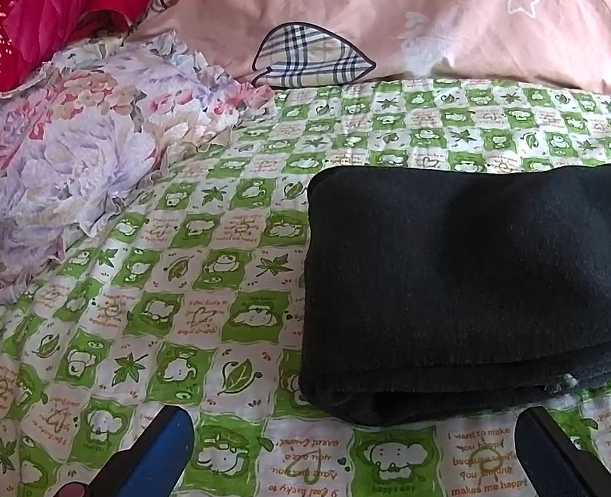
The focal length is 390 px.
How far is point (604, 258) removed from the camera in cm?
15.8

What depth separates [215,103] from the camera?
50.8cm

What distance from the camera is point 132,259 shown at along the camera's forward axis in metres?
0.31

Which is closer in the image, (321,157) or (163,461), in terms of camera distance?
(163,461)

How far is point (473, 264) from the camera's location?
171 mm

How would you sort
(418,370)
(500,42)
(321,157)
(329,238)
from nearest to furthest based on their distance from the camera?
(418,370), (329,238), (321,157), (500,42)

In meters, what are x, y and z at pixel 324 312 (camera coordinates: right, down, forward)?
(0.008, 0.026, 0.155)

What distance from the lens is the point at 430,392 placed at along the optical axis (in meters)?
0.15

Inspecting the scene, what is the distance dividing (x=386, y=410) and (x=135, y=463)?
0.11 metres

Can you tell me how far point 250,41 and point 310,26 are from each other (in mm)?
94

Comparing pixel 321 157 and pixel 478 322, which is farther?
pixel 321 157

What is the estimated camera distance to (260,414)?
7.16 inches

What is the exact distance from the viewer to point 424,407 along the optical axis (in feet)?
0.51

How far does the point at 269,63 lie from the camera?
1.733ft

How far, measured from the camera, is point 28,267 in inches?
12.42

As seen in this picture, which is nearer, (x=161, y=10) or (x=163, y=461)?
(x=163, y=461)

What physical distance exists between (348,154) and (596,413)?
0.31 m

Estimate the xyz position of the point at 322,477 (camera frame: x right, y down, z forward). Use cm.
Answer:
(0.5, 9.8, 14.8)

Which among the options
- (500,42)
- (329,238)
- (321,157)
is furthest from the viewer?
(500,42)

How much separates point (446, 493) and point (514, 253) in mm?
114

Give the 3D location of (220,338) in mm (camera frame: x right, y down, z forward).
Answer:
(-53, 54, 231)

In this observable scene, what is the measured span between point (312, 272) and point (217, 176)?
0.24m

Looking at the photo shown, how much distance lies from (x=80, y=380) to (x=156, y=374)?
5.9cm
